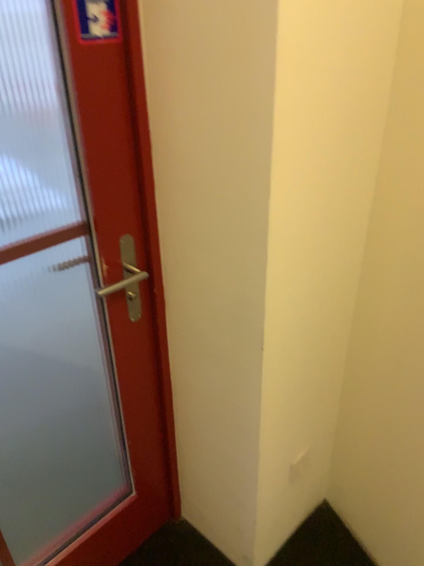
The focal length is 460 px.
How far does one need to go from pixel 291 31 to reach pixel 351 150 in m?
0.33

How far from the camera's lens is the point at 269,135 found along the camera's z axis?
29.8 inches

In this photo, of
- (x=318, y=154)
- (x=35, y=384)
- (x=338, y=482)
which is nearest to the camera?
(x=318, y=154)

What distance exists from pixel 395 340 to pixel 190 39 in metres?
0.81

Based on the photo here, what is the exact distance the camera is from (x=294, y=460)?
4.45ft

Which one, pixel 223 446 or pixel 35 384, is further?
pixel 35 384

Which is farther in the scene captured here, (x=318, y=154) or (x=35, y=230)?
(x=35, y=230)

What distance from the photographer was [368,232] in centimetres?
113

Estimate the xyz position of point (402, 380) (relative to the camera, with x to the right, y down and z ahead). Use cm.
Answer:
(47, 25, 114)

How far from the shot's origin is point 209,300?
1.03 meters

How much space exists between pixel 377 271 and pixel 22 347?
186 cm

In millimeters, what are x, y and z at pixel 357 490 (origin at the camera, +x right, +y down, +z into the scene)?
(453, 659, 1433)

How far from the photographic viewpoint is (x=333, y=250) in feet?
3.49

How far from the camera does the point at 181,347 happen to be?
46.9 inches

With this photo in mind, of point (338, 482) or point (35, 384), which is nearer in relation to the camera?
point (338, 482)

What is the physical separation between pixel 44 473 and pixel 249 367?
1.18m

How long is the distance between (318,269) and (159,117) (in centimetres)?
47

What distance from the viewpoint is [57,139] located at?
1.70 metres

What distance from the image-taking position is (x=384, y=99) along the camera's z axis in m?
0.98

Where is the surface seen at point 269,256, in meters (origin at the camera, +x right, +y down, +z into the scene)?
(0.11, -0.04, 0.88)

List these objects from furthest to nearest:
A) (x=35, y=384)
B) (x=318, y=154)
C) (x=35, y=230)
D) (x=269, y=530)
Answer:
(x=35, y=384)
(x=35, y=230)
(x=269, y=530)
(x=318, y=154)

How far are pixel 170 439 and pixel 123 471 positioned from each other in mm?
333

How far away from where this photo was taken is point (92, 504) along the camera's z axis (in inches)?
65.2
